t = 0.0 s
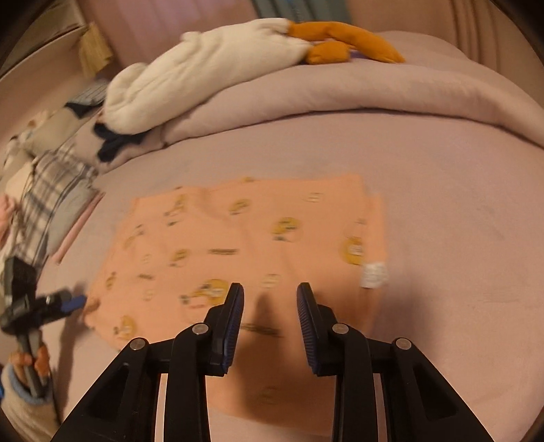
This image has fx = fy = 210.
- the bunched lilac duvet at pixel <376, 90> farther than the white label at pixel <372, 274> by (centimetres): 12
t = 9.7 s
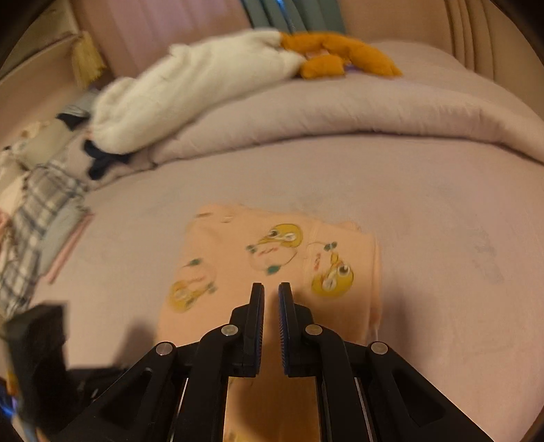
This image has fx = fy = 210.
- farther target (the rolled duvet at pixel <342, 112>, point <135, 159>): point <135, 159>
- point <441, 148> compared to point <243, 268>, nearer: point <243, 268>
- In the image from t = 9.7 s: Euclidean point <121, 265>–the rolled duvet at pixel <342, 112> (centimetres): 43
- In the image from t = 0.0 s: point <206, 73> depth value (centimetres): 36
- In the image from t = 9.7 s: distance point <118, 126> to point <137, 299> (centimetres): 40
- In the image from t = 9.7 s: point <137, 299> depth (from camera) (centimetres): 22
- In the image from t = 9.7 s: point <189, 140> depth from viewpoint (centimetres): 42
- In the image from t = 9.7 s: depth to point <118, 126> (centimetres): 37
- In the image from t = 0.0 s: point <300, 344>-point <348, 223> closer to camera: point <300, 344>
